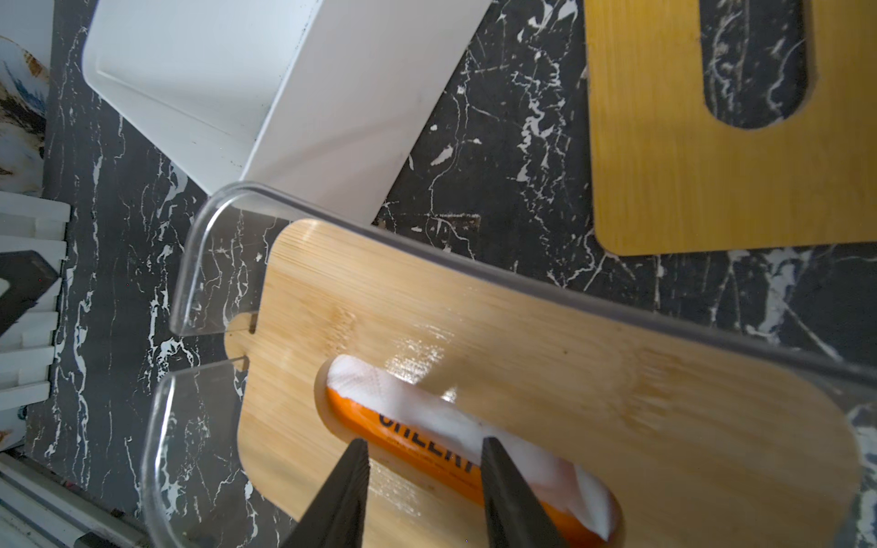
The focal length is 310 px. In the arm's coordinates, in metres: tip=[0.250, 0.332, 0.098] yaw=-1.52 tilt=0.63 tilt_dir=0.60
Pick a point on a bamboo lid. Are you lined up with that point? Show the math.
Bamboo lid: at (569, 342)
Where the gripper would land if it went straight down: (438, 439)
Gap right in the picture ≈ 0.041 m
Gap up in the picture ≈ 0.033 m
Picture right, in the arm's axes = (cos(yaw), sin(yaw)) = (cos(-1.52), sin(-1.52)) = (0.051, -0.999)
Picture up, in the arm's axes = (-sin(yaw), cos(yaw)) = (0.999, 0.051)
Move = gap right × picture right + gap up × picture up = 0.041 × (0.051, -0.999) + 0.033 × (0.999, 0.051) = (0.035, -0.039) m
Target = tip + move = (0.250, 0.332) + (0.035, -0.039) = (0.285, 0.293) m
Length of the move = √(0.035² + (-0.039)²) = 0.052 m
Lined up (within 0.02 m)? 0.052 ≥ 0.02, so no
